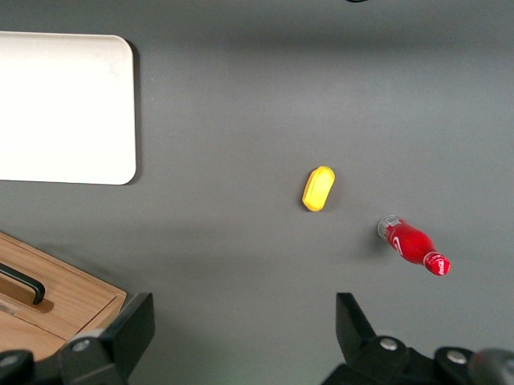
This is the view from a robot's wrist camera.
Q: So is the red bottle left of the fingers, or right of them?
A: right
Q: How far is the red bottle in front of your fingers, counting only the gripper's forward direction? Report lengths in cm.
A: 30.4
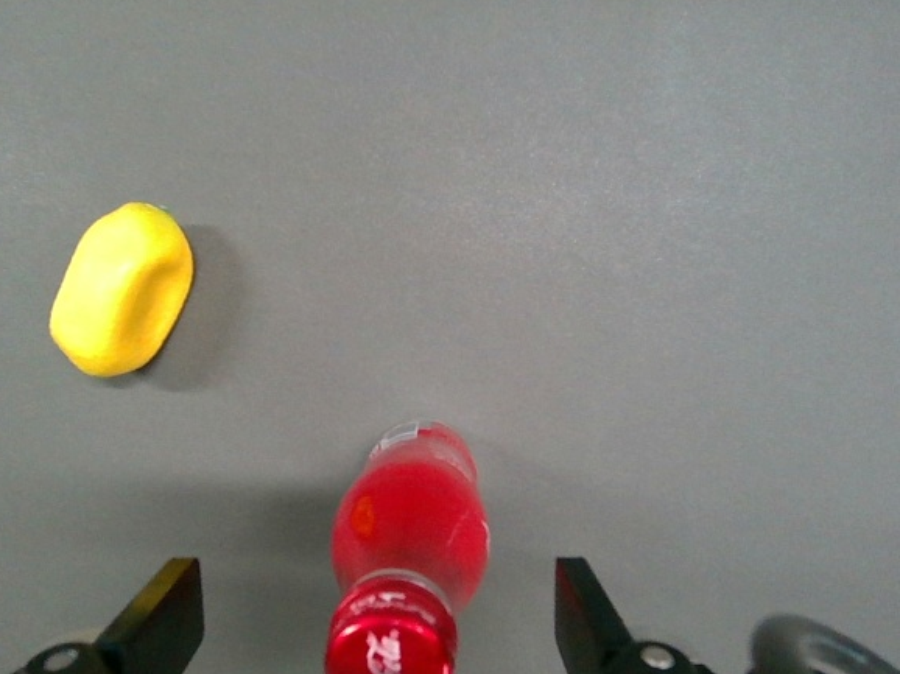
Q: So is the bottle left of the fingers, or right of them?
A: right
